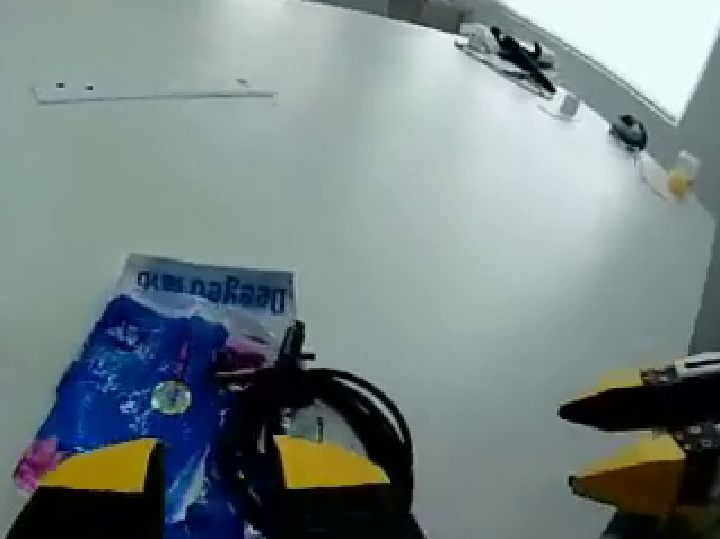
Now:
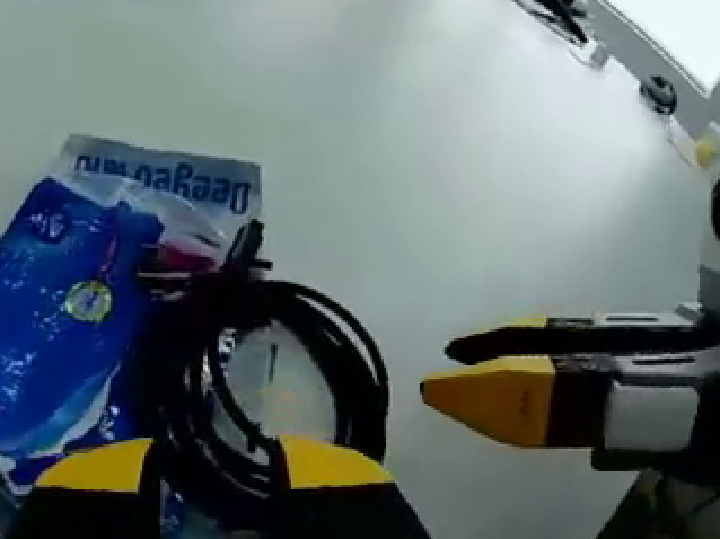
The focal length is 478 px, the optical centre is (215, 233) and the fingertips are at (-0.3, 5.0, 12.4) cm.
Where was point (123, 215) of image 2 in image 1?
[195, 326]
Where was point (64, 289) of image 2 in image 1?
[149, 389]
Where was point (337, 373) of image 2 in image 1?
[369, 436]
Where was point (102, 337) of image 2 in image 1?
[188, 426]
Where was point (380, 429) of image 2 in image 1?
[408, 477]
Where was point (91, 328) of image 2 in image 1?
[177, 419]
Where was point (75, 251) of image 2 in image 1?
[151, 356]
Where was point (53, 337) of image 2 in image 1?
[147, 430]
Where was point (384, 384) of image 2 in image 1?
[408, 442]
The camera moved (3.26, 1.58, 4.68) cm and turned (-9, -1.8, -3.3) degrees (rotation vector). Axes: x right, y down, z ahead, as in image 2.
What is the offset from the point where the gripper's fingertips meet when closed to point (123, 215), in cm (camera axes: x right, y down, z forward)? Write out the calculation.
Same point in image 1: (195, 326)
Lens distortion: small
Corrected for the turn = (195, 326) rotated by (9, 1.8, 3.3) degrees = (207, 249)
Parallax in x = 207 − 123 = 84 px
Pixels from centre = 207 − 215 = -8 px
Depth = (focal length × move right − pixels from centre × move ahead) / parallax = (478 × 3.26 − (-8) × 4.68) / 84 = (1558.28 − (-37.44)) / 84 = 1595.72 / 84 = 19.0 cm
Right of the camera = (x − centre x) × depth / focal length = (123 − 215) × 19.0 / 478 = -3.7 cm
Down from the camera = (y − centre y) × depth / focal length = (215 − 233) × 19.0 / 478 = -0.7 cm
From the fingertips = (right, down, depth) − fingertips = (-3.7, -0.7, 19.0) − (-0.3, 5.0, 12.4) = (-3.4, -5.7, 6.6) cm
Between the fingers? no
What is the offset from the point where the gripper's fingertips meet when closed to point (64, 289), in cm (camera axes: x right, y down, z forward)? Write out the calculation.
Same point in image 1: (149, 389)
Lens distortion: small
Corrected for the turn = (149, 389) rotated by (9, 1.8, 3.3) degrees = (160, 306)
Parallax in x = 160 − 64 = 96 px
Pixels from centre = 160 − 215 = -55 px
Depth = (focal length × move right − pixels from centre × move ahead) / parallax = (478 × 3.26 − (-55) × 4.68) / 96 = (1558.28 − (-257.4)) / 96 = 1815.68 / 96 = 18.9 cm
Right of the camera ≈ -6.3 cm
Down from the camera ≈ 2.3 cm
From the fingertips = (right, down, depth) − fingertips = (-6.3, 2.3, 18.9) − (-0.3, 5.0, 12.4) = (-6.0, -2.7, 6.5) cm
Between the fingers? no
